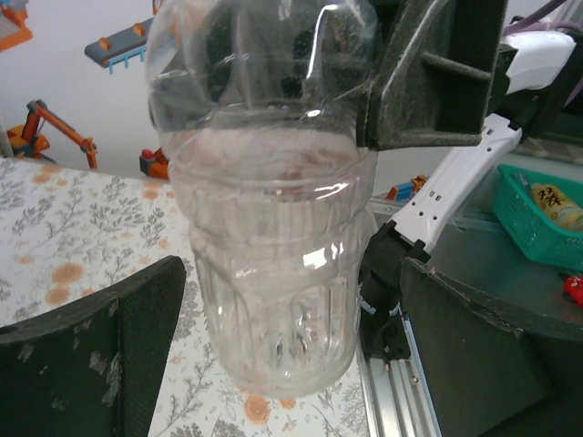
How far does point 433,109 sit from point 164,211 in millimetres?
612

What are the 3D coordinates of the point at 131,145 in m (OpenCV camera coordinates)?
(-0.333, -0.158, 0.755)

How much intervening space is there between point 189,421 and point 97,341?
0.372 metres

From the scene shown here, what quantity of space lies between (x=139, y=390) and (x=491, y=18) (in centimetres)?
16.3

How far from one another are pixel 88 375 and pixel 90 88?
0.743 metres

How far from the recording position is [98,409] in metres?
0.087

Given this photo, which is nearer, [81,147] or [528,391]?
[528,391]

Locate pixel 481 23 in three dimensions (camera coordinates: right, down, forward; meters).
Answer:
(0.064, -0.065, 0.117)

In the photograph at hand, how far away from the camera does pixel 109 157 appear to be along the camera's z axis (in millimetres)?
774

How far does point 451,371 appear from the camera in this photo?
3.95 inches

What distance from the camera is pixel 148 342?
0.115m

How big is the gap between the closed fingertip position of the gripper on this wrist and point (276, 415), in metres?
0.344

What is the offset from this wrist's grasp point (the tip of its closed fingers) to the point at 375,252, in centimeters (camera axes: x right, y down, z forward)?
(11.9, 2.7, 34.0)

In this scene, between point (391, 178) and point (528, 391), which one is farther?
point (391, 178)

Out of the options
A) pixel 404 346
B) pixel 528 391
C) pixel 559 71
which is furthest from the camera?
pixel 404 346

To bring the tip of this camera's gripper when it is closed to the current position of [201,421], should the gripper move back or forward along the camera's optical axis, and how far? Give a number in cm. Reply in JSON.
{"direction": "forward", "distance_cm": 24.8}

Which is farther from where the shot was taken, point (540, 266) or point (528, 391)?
point (540, 266)

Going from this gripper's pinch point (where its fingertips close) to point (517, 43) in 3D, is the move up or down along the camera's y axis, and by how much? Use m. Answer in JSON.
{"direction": "up", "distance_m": 0.179}

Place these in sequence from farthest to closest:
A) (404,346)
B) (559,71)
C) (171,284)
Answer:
(404,346) > (559,71) > (171,284)

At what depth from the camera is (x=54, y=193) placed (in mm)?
641

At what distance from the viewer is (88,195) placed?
0.654m

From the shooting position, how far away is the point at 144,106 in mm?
701

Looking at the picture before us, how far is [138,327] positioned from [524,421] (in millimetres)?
100

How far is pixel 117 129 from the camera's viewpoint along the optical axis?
2.405ft

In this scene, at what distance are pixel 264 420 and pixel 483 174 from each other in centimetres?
40.1

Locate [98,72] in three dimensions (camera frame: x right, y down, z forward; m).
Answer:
(-0.354, -0.275, 0.661)

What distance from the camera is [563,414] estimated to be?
2.41 inches
